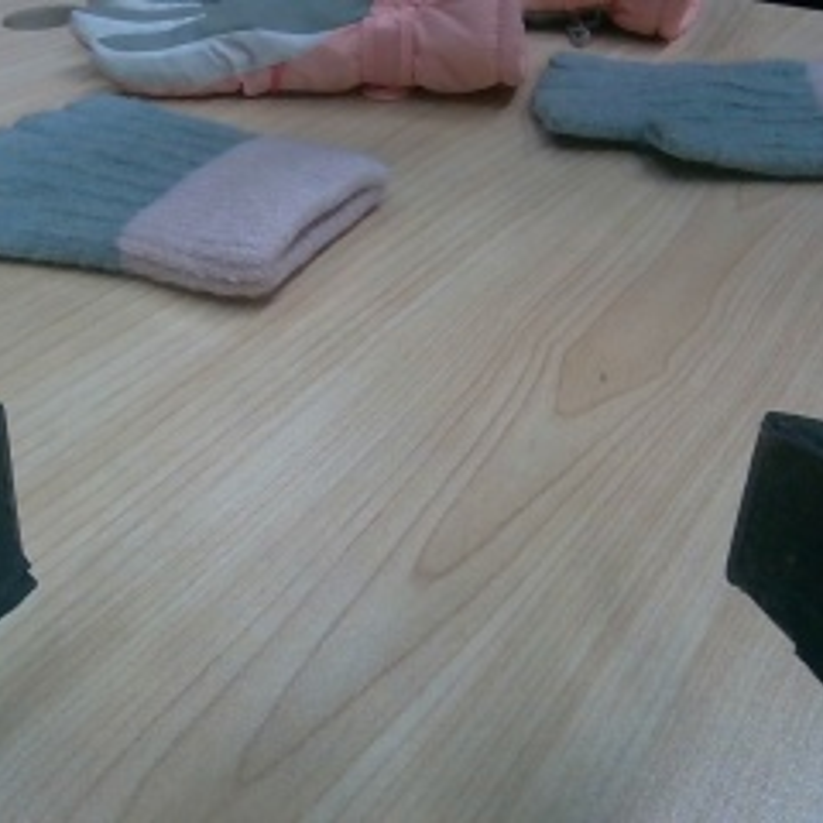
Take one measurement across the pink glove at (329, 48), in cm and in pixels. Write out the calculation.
Actual size ≈ 18.1 cm
Edge pixels: (90, 48), (522, 48)
Apparent size = 522 - 90 = 432 px
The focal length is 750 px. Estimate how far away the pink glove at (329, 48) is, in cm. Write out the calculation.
Depth = focal length × actual size / apparent size = 750 × 18.1 / 432 = 31.4 cm
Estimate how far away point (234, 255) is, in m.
0.213
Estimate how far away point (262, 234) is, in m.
0.216
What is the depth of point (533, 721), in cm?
12.5
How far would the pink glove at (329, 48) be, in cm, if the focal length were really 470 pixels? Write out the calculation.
Depth = focal length × actual size / apparent size = 470 × 18.1 / 432 = 19.7 cm
